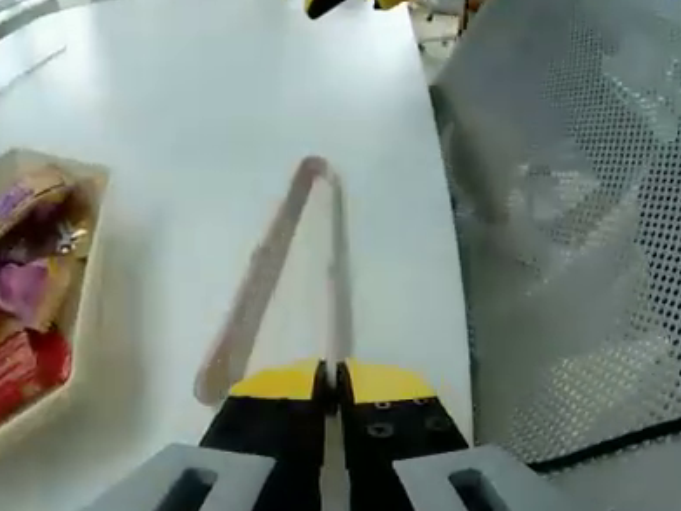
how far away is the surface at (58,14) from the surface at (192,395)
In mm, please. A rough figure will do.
Approximately 1214 mm

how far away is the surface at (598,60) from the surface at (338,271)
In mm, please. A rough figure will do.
Approximately 188 mm

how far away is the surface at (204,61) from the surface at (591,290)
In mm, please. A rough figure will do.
Approximately 377 mm

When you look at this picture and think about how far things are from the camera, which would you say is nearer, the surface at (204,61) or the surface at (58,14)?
The surface at (204,61)

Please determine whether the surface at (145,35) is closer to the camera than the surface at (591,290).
No

